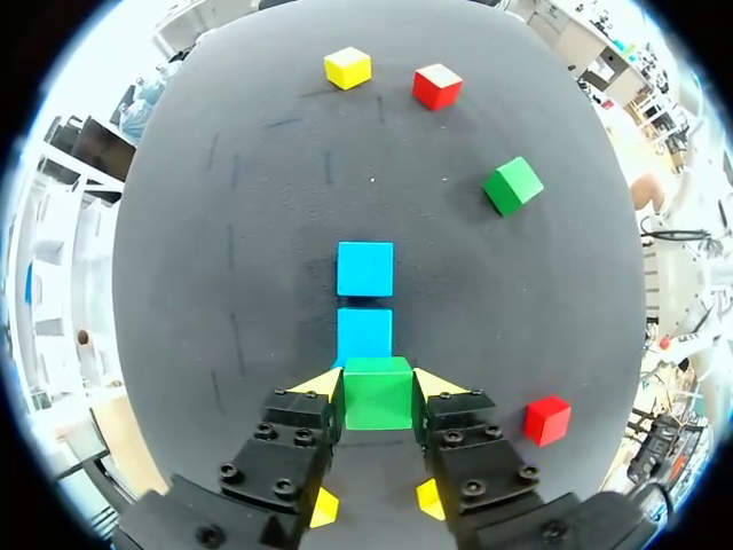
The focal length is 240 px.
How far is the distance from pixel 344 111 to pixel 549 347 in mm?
265

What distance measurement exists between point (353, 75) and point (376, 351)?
22.2cm

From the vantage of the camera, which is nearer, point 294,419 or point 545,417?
point 294,419

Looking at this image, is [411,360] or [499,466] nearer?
[499,466]

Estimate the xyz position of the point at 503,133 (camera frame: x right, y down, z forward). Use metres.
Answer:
(0.116, -0.135, 0.170)

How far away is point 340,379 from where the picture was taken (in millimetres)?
97

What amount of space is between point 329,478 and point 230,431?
0.094 meters

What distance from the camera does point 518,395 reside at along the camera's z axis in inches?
6.11

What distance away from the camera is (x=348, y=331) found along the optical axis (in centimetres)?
12.9

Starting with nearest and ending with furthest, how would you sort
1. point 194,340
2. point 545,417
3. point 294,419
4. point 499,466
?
1. point 499,466
2. point 294,419
3. point 545,417
4. point 194,340

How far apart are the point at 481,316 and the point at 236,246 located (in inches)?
7.45

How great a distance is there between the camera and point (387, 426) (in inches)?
3.80

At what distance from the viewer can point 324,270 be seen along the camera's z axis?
0.161 metres

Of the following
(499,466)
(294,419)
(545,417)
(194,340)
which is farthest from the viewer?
(194,340)

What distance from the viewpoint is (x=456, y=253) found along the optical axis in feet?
0.532

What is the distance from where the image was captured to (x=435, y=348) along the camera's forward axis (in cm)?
15.8

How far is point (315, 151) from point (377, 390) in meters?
0.172

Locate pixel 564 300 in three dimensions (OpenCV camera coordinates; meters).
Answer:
(0.159, 0.018, 0.161)

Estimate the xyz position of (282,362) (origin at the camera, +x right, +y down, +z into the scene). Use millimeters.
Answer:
(-68, 59, 156)

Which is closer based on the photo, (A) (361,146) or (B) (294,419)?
(B) (294,419)

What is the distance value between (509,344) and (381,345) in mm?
102

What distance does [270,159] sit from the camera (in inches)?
6.56

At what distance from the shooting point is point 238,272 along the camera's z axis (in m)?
0.160
